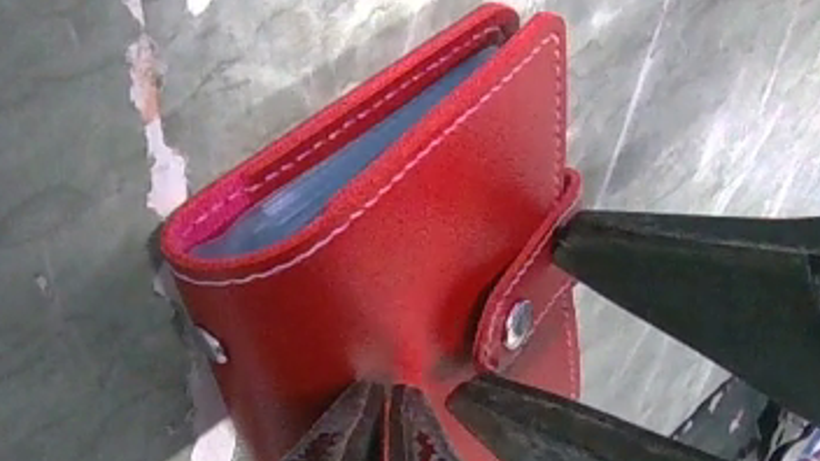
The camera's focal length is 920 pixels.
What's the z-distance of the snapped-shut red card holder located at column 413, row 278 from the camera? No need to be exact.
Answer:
139 millimeters
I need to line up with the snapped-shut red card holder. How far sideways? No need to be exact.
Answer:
2 millimeters left
